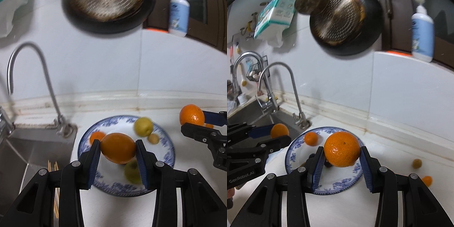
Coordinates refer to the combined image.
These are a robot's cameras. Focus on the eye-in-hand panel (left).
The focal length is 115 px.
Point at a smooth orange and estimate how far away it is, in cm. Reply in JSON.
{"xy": [118, 148], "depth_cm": 10.0}
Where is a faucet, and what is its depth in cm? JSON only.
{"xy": [46, 71], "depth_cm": 19.1}
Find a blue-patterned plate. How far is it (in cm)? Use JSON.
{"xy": [167, 145], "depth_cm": 24.1}
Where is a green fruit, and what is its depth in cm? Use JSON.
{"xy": [143, 126], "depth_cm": 25.2}
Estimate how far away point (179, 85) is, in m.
0.332
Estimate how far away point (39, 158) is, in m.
0.320
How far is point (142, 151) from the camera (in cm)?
8.9
